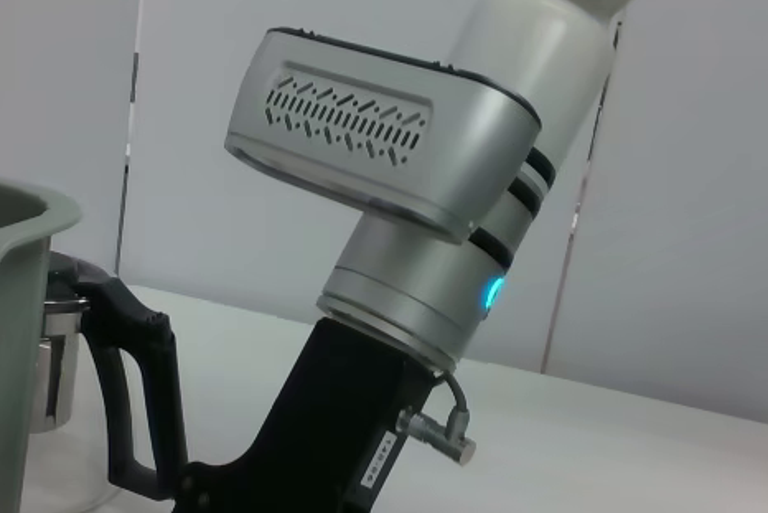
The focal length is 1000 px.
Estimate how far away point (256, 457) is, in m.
0.343
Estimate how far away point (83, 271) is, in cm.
49.5
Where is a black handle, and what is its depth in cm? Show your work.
Position in the image: (117, 324)
Edges: (115, 277), (160, 498)
Size in the image = √((160 - 115)² + (498 - 277)²) = 226 px
Actual size ≈ 11.1 cm
Depth = focal length · actual size / size in the image = 1000 · 11.1 / 226 = 49.1 cm
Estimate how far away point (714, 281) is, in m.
0.808
